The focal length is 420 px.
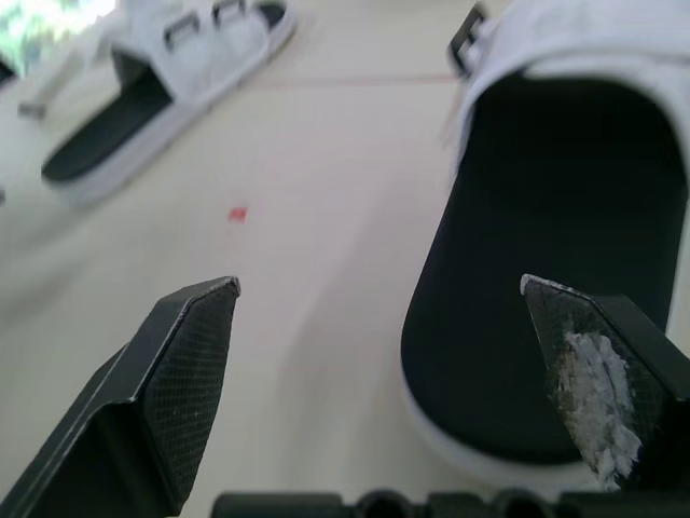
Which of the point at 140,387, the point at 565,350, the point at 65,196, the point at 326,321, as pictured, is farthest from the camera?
the point at 65,196

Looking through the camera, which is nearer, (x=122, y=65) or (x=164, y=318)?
(x=164, y=318)

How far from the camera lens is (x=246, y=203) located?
253mm

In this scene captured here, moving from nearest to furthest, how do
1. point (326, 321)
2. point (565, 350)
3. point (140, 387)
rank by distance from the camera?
point (140, 387)
point (565, 350)
point (326, 321)

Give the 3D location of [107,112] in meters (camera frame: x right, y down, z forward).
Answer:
(-0.202, -0.129, 0.354)

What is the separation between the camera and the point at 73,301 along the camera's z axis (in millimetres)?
249

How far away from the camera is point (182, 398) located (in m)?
0.070

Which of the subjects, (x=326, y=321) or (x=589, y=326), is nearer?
(x=589, y=326)

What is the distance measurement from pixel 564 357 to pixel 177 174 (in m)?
0.285

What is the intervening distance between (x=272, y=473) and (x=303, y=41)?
355 millimetres

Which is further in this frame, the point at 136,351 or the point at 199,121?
the point at 199,121

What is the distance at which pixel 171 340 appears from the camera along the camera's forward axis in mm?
68

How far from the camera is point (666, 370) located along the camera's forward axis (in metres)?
0.061

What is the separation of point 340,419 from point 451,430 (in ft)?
0.145

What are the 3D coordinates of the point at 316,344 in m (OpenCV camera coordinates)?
(-0.012, 0.033, 0.173)

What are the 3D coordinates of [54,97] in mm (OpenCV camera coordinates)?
(-342, -196, 489)

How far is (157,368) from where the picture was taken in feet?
0.207

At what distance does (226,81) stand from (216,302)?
32.7 centimetres

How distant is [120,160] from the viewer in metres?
0.325

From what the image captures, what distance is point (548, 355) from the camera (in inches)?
3.56

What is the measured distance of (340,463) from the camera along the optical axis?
0.139 meters

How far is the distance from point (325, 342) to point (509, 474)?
0.084 meters

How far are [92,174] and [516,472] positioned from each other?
1.111 ft
